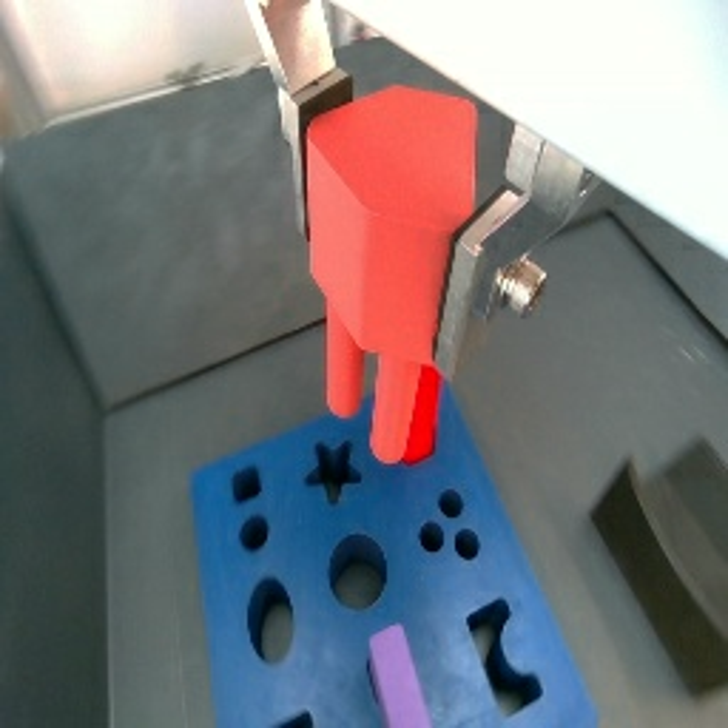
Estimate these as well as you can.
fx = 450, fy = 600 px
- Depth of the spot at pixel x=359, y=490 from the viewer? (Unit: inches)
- Estimated at 14.0 in.
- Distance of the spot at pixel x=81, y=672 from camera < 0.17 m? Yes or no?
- No
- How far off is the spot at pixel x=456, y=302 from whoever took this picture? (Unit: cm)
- Approximately 11.4 cm.
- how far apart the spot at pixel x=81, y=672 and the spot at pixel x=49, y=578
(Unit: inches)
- Around 2.2 in.
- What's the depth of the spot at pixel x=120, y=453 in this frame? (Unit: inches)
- 17.2 in.
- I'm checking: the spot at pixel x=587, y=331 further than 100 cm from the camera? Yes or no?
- No
